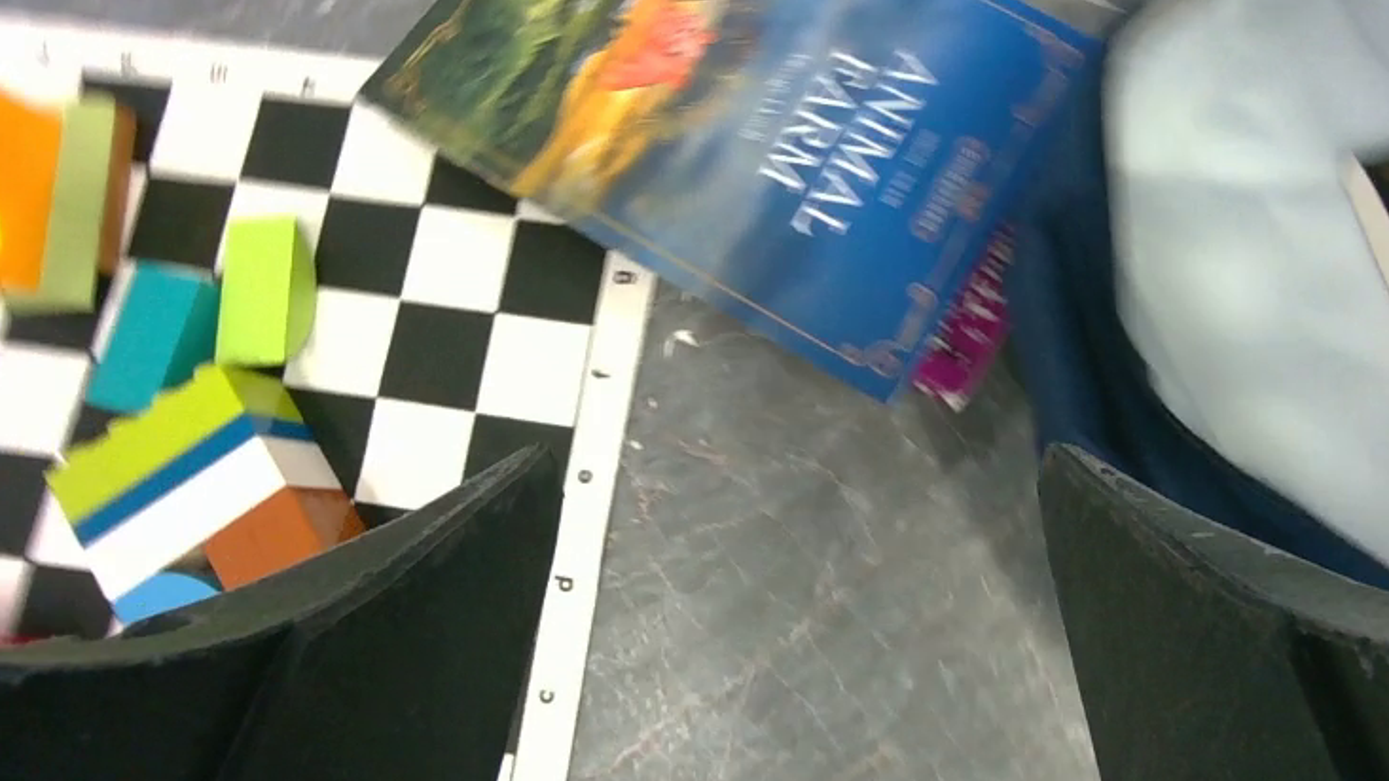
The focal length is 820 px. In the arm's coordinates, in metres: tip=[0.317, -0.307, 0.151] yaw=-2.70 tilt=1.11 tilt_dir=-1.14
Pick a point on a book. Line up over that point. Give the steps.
Book: pixel (745, 84)
Where the gripper would land: (795, 510)
Offset right in the picture: about -0.017 m
Offset up in the picture: about 0.140 m
Picture right, in the arm's axes = (cos(yaw), sin(yaw)) = (cos(-2.70), sin(-2.70)) = (-0.904, -0.427)
Picture up, in the arm's axes = (-sin(yaw), cos(yaw)) = (0.427, -0.904)
Move = offset right * picture right + offset up * picture up = -0.017 * (-0.904, -0.427) + 0.140 * (0.427, -0.904) = (0.075, -0.119) m
Goal = tip + move = (0.317, -0.307) + (0.075, -0.119) = (0.392, -0.426) m
Length of the move = sqrt(0.075^2 + (-0.119)^2) = 0.141 m
Lined up before moving (within 0.02 m)? 0.141 >= 0.02, so no
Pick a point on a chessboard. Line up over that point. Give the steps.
Chessboard: pixel (465, 363)
Where the gripper would land: (795, 510)
Offset right in the picture: about -0.120 m
Offset up in the picture: about 0.053 m
Picture right, in the arm's axes = (cos(yaw), sin(yaw)) = (cos(-2.70), sin(-2.70)) = (-0.904, -0.427)
Picture up, in the arm's axes = (-sin(yaw), cos(yaw)) = (0.427, -0.904)
Move = offset right * picture right + offset up * picture up = -0.120 * (-0.904, -0.427) + 0.053 * (0.427, -0.904) = (0.131, 0.003) m
Goal = tip + move = (0.317, -0.307) + (0.131, 0.003) = (0.448, -0.304) m
Length of the move = sqrt(0.131^2 + 0.003^2) = 0.131 m
Lined up before moving (within 0.02 m)? 0.131 >= 0.02, so no
